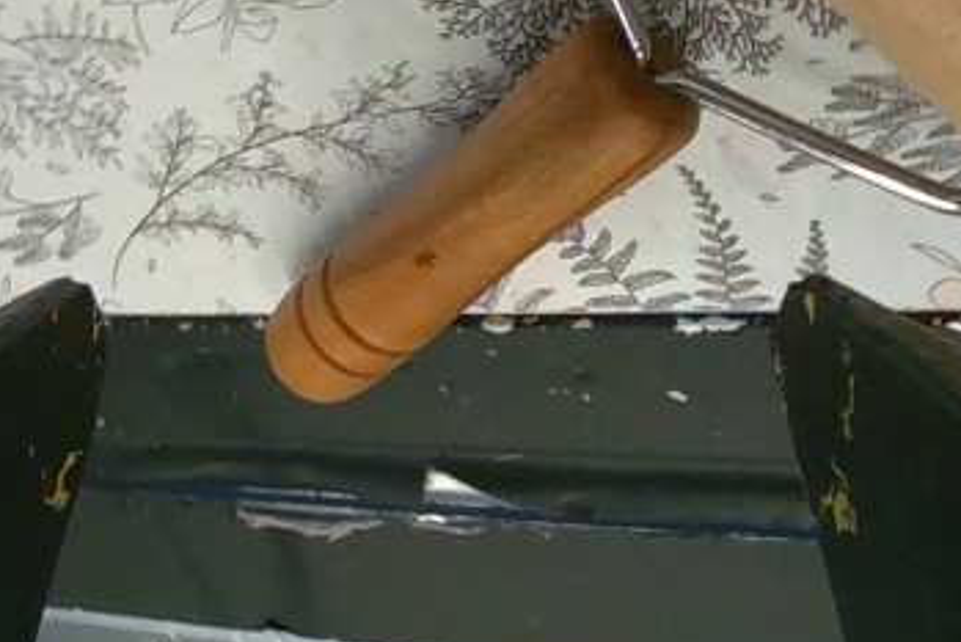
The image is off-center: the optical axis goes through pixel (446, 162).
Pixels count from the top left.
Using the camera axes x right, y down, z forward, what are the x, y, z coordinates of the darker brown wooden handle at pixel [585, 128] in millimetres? 24, -6, 208
